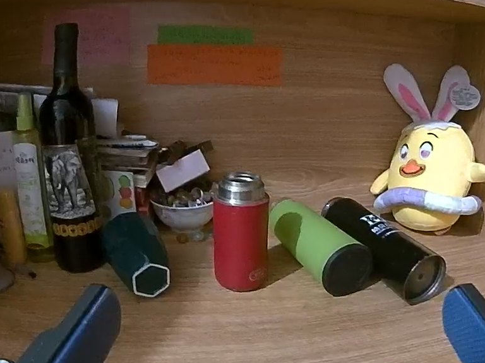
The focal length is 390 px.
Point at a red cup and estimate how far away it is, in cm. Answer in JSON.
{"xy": [242, 234], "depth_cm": 40.9}
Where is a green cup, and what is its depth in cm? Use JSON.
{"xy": [319, 246], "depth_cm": 43.5}
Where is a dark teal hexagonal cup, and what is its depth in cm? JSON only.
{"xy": [137, 253], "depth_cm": 39.0}
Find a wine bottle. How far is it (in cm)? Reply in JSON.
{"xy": [69, 161], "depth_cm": 38.7}
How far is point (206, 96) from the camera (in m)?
0.593
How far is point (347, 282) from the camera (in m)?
0.425
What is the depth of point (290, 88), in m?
0.618
